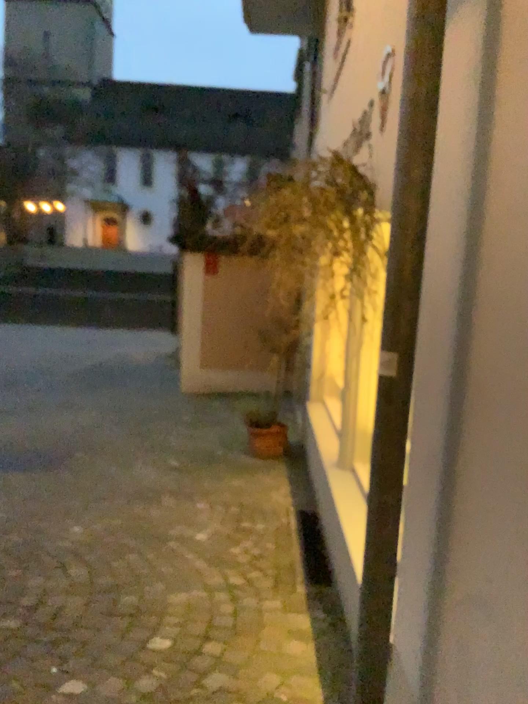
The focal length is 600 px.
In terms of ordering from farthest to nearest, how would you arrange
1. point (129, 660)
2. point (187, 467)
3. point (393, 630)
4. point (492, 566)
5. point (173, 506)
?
point (187, 467)
point (173, 506)
point (129, 660)
point (393, 630)
point (492, 566)

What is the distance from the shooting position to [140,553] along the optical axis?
10.7 ft

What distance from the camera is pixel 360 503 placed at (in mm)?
2654

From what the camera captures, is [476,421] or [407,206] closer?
[476,421]

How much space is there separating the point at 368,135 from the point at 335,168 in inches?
30.3

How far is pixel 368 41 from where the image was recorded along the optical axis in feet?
9.36

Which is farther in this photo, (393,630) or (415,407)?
(393,630)

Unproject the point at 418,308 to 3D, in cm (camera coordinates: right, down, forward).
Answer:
(37, -9, 143)

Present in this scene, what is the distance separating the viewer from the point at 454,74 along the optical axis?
137 centimetres

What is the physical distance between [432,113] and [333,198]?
801mm

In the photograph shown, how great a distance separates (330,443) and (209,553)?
0.89 metres

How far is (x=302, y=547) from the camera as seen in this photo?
10.8 feet

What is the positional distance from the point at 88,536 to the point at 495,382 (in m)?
3.08

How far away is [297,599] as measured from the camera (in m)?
2.72

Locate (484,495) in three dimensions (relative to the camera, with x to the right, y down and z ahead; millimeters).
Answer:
(380, 259, 1024)

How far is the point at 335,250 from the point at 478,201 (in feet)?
2.65

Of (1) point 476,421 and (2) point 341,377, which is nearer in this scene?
(1) point 476,421

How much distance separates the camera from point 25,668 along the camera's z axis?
225 centimetres

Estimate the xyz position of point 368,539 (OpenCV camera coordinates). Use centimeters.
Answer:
(22, 41, 126)

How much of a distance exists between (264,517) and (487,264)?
2.98 m

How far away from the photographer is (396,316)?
1.22 meters

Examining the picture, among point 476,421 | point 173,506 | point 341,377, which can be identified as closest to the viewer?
point 476,421

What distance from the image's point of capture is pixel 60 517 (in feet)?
12.7
